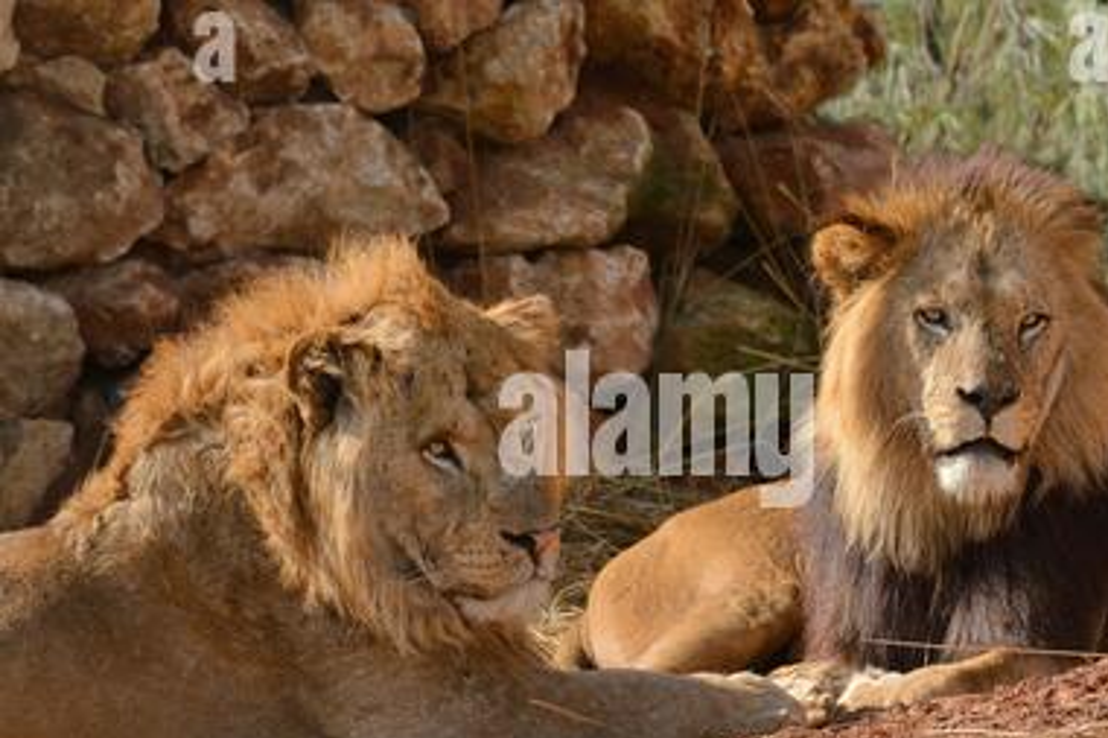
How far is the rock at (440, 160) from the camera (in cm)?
1765.6
